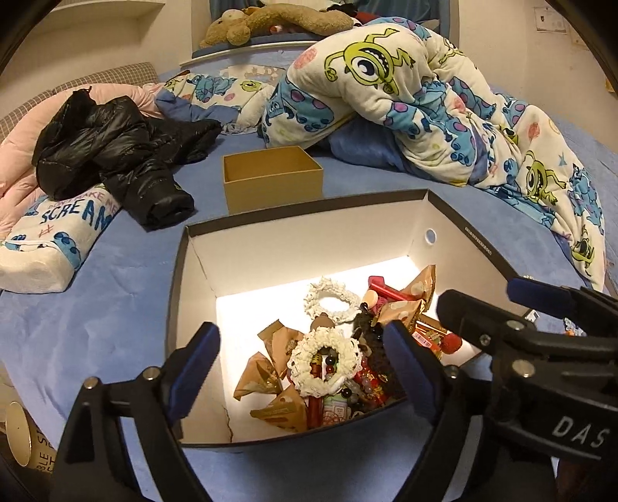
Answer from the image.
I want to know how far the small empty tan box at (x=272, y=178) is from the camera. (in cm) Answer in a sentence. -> Relative to the camera, the small empty tan box at (x=272, y=178) sits at a depth of 42.1 cm.
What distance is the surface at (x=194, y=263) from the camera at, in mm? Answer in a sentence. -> The distance from the camera to the surface at (x=194, y=263) is 236 mm.
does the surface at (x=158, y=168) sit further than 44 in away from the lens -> No
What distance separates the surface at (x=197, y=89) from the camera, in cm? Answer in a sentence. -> In this image, the depth of the surface at (x=197, y=89) is roughly 92.3 cm.
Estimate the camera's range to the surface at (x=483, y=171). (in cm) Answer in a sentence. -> The surface at (x=483, y=171) sits 52.3 cm from the camera.
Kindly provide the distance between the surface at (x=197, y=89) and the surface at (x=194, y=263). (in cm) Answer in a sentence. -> The Euclidean distance from the surface at (x=197, y=89) to the surface at (x=194, y=263) measures 121.3 cm.
